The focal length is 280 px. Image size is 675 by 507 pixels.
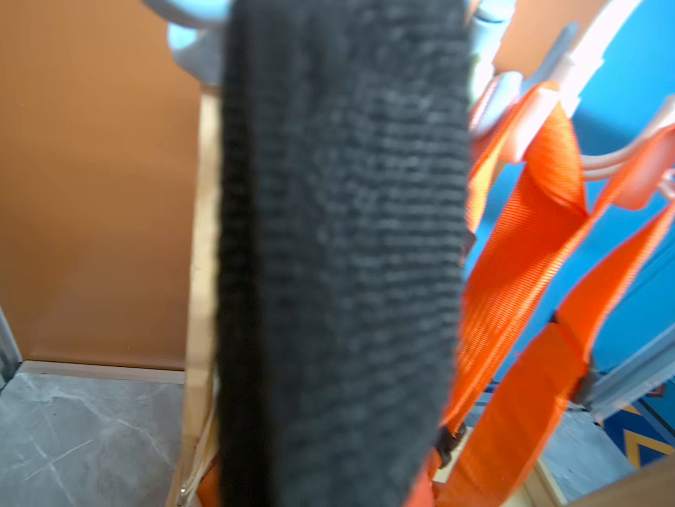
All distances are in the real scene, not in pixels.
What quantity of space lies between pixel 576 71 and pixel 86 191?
1.296ft

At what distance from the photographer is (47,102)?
0.22 m

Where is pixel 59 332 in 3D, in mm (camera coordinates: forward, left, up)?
(369, 407, -108)

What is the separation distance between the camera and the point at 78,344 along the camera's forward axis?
388mm

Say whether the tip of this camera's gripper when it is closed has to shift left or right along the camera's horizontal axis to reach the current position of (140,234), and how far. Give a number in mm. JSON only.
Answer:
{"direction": "left", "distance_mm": 221}

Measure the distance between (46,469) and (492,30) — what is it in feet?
1.83

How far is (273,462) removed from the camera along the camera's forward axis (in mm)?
45

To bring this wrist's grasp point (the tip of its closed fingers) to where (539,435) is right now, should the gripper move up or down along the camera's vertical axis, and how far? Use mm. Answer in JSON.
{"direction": "down", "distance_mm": 53}

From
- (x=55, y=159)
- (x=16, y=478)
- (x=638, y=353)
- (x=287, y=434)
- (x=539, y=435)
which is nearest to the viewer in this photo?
(x=287, y=434)

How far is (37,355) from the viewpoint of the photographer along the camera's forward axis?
388mm

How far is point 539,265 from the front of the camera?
5.95 inches

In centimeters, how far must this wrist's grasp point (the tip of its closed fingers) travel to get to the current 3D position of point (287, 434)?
5.5

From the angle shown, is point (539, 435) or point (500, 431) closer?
point (539, 435)

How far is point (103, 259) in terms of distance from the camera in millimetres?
317

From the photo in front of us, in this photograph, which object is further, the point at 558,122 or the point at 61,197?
the point at 61,197

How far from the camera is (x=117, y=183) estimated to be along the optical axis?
272mm

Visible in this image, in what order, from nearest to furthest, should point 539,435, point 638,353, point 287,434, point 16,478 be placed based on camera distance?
point 287,434
point 539,435
point 16,478
point 638,353

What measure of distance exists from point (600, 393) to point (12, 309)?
3.784 ft

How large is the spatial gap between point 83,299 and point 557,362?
0.49 m

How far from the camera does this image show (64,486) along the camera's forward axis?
0.30 metres

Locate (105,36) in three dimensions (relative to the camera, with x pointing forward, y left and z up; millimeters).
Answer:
(208, 190, 167)

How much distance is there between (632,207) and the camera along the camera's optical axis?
0.424 ft

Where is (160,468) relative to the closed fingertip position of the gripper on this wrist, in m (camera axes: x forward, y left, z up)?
(0.250, 0.219, -0.212)

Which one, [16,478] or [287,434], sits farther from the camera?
[16,478]

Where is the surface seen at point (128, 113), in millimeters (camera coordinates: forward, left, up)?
(241, 195, 122)

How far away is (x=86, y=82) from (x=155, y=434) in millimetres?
406

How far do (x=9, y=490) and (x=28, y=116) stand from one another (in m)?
0.38
